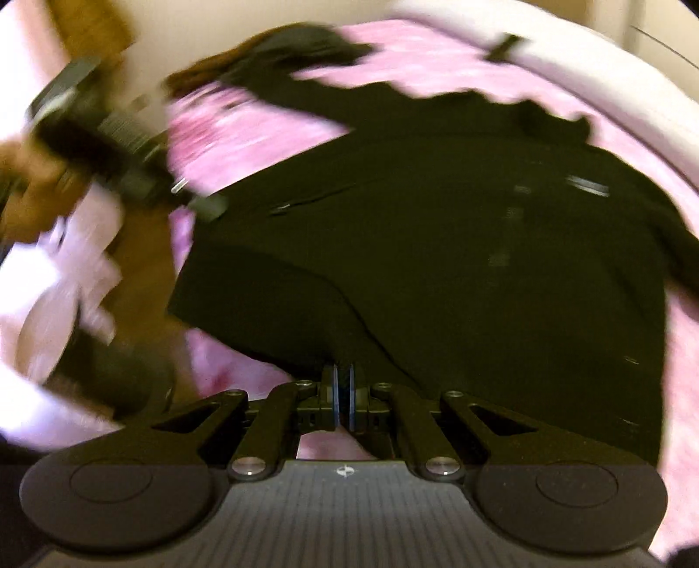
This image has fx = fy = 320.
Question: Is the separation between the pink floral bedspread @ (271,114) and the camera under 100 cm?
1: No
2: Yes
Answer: 2

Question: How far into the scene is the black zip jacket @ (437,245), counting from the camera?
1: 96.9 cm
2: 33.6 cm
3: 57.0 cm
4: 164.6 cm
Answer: 2

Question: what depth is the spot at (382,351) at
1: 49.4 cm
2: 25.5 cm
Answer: 2

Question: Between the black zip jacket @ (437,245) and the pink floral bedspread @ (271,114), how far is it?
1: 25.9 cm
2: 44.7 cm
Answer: 2

